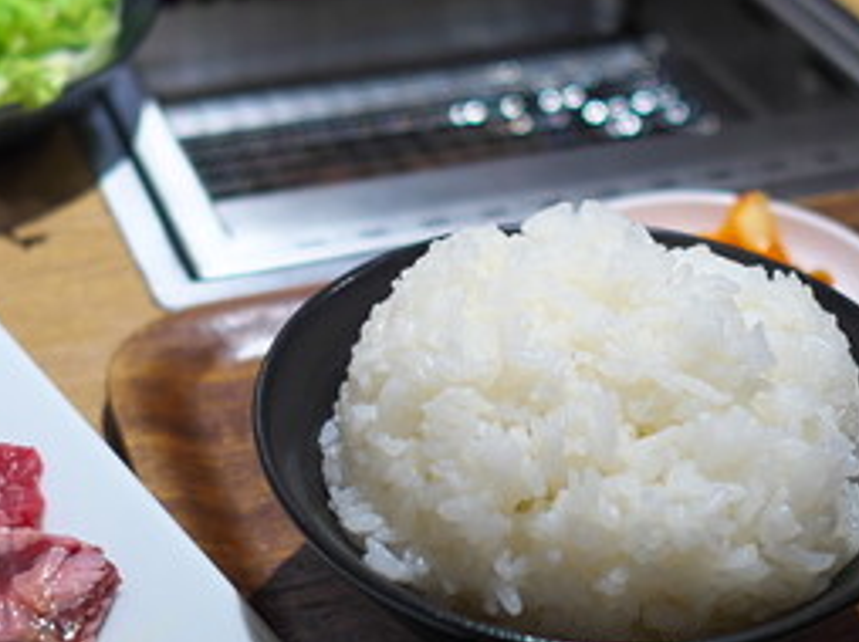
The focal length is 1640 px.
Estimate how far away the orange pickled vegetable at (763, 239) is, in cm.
46.6
